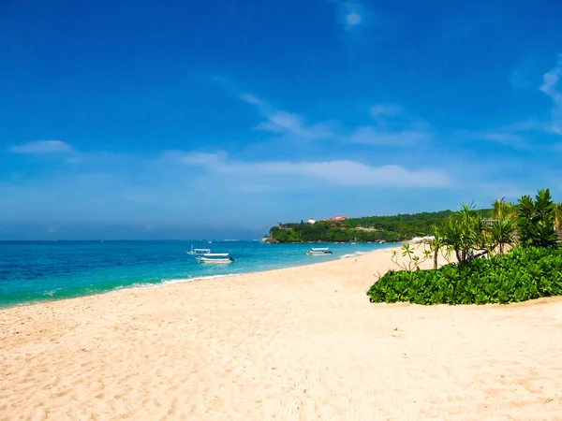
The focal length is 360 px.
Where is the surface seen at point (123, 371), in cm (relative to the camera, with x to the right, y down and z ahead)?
(-291, 298, 667)

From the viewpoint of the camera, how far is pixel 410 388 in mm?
5098

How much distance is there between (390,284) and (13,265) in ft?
144

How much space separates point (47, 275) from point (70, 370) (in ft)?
92.6

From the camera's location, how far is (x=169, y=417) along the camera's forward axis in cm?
492

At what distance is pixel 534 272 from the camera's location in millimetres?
10148

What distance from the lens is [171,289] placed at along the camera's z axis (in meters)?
18.6

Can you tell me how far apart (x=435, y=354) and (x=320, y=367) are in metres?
2.03

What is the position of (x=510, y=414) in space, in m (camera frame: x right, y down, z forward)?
(2.61, 2.34, 4.13)

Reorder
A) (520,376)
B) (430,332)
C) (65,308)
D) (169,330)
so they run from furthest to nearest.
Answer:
1. (65,308)
2. (169,330)
3. (430,332)
4. (520,376)

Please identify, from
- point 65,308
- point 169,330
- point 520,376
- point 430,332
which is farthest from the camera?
point 65,308

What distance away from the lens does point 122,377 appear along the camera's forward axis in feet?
21.0

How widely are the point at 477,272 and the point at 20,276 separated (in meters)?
32.7

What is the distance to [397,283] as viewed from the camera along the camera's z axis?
11773 mm

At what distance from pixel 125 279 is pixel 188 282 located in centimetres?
696

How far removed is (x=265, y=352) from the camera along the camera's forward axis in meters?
7.62

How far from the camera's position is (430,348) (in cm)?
674

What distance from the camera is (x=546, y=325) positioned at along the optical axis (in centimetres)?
729

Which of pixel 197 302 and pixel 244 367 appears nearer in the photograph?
pixel 244 367

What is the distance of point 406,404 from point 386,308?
668 centimetres

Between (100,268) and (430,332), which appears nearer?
(430,332)

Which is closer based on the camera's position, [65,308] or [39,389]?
[39,389]

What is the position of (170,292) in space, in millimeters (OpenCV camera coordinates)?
(-5375, 3969, 17516)
